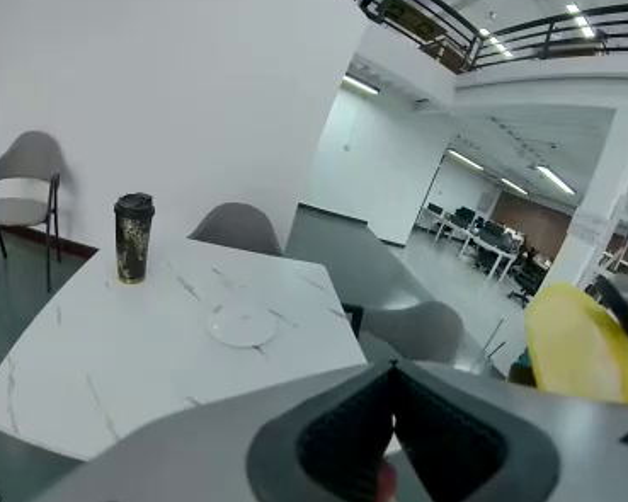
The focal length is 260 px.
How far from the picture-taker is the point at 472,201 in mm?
4425

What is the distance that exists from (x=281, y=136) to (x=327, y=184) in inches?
114.77

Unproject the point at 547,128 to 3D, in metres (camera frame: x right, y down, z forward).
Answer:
(2.851, -1.584, 2.154)

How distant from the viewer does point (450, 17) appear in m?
2.54

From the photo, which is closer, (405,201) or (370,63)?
(370,63)

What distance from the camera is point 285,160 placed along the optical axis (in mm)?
1578

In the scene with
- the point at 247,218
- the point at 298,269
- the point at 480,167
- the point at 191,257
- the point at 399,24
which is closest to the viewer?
the point at 191,257

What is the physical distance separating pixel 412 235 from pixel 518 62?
143.20 inches

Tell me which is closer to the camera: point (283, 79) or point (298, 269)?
point (298, 269)

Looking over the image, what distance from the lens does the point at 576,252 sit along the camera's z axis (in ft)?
3.85

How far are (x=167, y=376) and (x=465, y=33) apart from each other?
15.503 feet

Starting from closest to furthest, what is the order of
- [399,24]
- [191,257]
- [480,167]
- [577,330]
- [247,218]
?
1. [577,330]
2. [191,257]
3. [247,218]
4. [399,24]
5. [480,167]

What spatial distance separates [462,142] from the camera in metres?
4.07

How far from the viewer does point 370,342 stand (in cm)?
118.4

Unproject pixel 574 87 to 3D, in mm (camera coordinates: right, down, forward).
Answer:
(2072, -1401, 1176)

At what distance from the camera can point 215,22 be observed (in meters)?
1.16

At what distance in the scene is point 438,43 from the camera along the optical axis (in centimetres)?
271.7

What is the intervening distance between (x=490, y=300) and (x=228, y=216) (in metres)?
3.84

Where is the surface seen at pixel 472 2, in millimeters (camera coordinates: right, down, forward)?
(2323, -4226, 2631)

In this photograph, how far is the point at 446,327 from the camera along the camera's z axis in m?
0.77

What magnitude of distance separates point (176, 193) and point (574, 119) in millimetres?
3368

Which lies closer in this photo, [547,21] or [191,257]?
[191,257]

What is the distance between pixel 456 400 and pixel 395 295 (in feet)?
9.32
